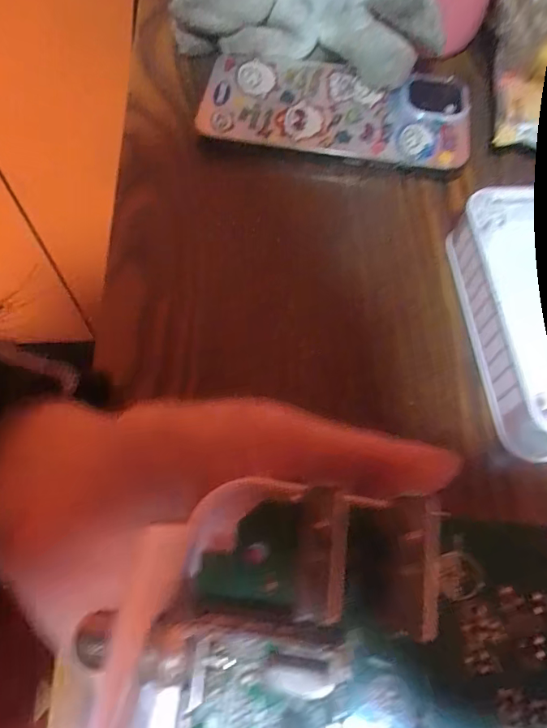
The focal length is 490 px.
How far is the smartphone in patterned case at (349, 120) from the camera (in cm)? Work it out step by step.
Edge pixels: (203, 96), (470, 127)
Actual size: about 14.3 cm
Size in pixels = sqrt((470 - 203)^2 + (127 - 96)^2) = 269 px
Distance from the camera = focal length * actual size / size in pixels = 490 * 14.3 / 269 = 26.0 cm
